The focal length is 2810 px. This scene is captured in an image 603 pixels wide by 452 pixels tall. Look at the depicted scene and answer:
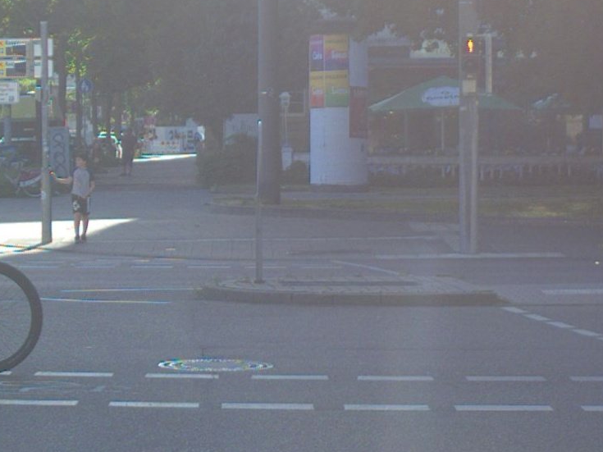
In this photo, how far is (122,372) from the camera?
18.6 m

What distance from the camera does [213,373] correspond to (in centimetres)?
1859

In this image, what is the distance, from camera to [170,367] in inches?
738

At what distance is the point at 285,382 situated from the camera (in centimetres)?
1799

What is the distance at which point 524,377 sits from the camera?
18484 millimetres

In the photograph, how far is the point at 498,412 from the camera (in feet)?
53.8

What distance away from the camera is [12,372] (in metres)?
18.5
